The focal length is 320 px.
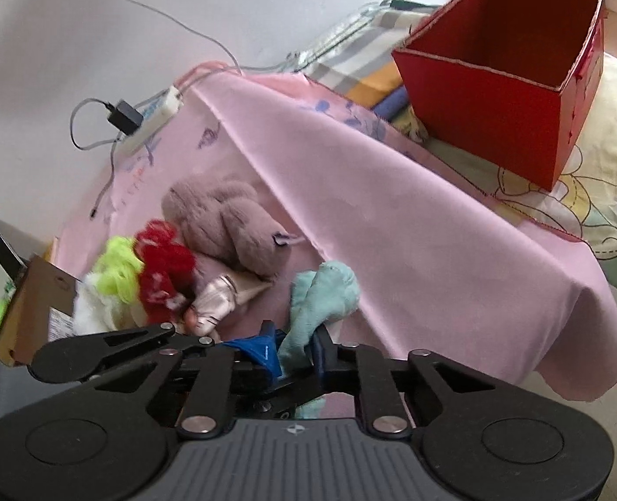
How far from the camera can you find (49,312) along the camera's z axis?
30.3 cm

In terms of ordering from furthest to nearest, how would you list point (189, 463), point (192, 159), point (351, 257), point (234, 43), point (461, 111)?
point (234, 43), point (192, 159), point (461, 111), point (351, 257), point (189, 463)

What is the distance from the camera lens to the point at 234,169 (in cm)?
33.6

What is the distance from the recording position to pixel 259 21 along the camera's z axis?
641 millimetres

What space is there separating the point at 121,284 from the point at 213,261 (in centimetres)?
9.5

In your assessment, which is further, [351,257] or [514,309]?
[351,257]

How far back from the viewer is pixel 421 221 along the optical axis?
201mm

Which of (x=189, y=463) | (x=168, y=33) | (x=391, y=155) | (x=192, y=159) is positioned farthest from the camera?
(x=168, y=33)

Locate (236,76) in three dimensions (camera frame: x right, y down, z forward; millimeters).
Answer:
(-125, -306, 505)

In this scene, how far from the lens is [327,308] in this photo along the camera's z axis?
0.138 m

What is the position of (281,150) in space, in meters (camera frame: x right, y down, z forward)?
(-0.026, -0.099, 0.311)

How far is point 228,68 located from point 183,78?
0.148 m

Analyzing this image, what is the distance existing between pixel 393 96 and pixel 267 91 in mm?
176

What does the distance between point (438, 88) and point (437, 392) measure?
31.8cm

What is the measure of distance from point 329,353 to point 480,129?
29.8 centimetres

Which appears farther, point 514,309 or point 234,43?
point 234,43

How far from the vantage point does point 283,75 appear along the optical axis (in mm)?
520

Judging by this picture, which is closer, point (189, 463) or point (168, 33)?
point (189, 463)

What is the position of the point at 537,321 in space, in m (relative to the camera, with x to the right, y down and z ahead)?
(0.122, 0.037, 0.138)

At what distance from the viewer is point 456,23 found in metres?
0.316

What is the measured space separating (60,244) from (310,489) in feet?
2.733

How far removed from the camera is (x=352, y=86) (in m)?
0.461

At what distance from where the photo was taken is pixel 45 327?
282 millimetres
